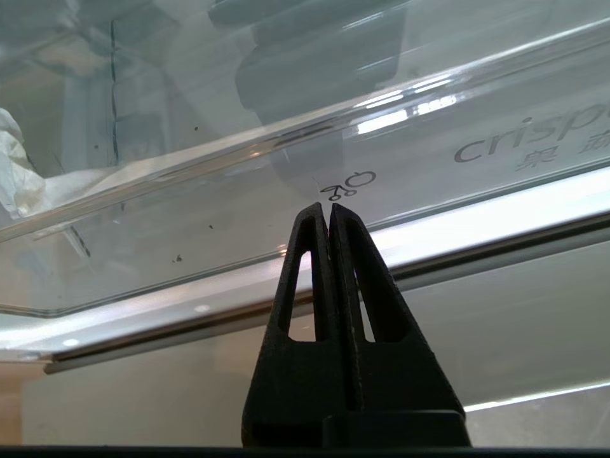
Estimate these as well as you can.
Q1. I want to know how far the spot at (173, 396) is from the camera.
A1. Around 207 mm.

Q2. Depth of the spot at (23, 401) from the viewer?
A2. The spot at (23, 401) sits about 222 mm away.

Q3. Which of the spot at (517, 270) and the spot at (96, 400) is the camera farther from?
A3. It would be the spot at (96, 400).

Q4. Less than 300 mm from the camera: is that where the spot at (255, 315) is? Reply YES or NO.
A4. YES

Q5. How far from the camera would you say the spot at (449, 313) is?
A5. 189 mm from the camera.

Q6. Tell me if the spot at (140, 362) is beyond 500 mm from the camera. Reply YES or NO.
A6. NO

